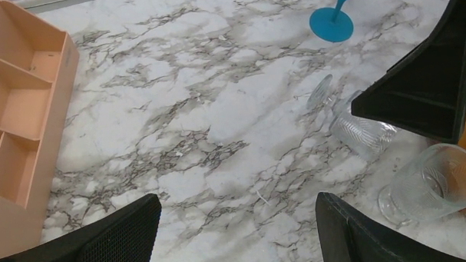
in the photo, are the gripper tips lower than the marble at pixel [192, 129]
Yes.

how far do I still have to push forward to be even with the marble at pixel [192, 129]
That'd be 9.3 in.

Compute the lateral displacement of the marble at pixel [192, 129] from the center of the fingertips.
Approximately 2.9 in left.

